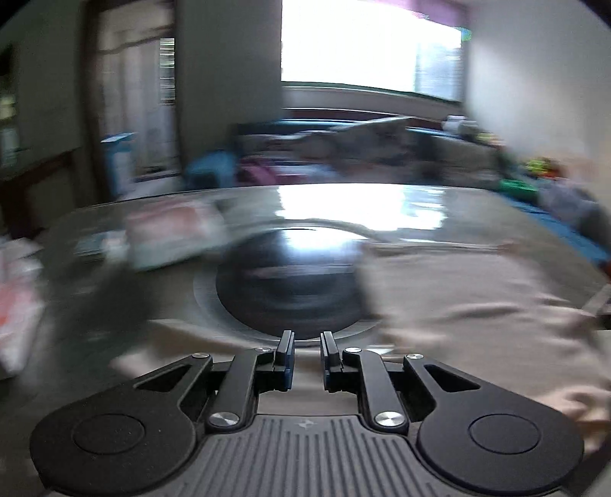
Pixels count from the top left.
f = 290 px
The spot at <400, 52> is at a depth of 2.2 m.
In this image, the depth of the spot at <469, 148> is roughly 1.9 m.
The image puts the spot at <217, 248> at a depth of 0.4 m.
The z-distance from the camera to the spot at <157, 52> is 2.7 m.
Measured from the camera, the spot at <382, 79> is 2.3 m away.
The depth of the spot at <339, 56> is 2.2 m.
